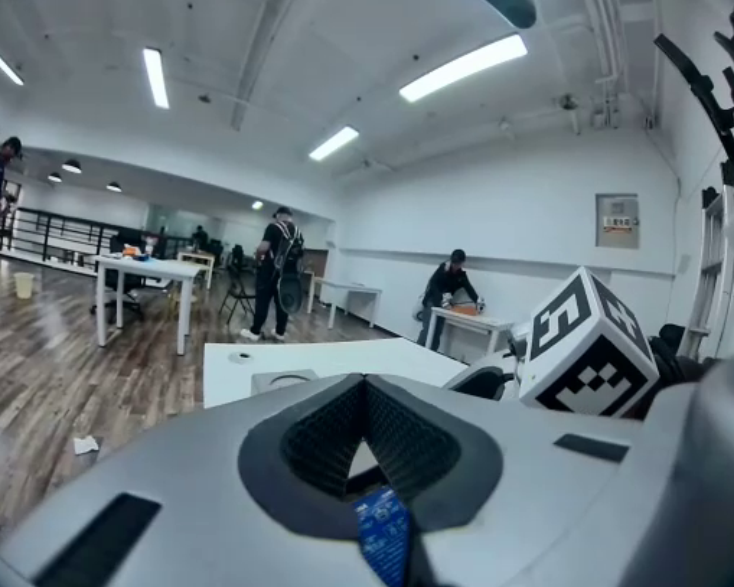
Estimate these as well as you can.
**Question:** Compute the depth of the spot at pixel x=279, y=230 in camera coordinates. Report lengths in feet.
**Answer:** It's about 7.3 feet away.

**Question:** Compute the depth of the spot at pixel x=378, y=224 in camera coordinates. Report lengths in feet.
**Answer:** It's about 13.0 feet away.

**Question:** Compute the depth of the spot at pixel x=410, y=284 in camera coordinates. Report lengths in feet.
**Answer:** It's about 11.4 feet away.

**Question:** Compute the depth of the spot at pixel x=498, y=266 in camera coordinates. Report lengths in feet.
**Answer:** It's about 8.0 feet away.

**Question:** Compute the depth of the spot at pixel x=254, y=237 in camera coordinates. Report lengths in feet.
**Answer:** It's about 17.0 feet away.

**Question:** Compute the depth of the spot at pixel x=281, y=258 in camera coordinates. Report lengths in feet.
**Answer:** It's about 7.5 feet away.

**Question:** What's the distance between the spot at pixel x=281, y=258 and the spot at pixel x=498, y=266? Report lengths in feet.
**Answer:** That's roughly 8.4 feet.

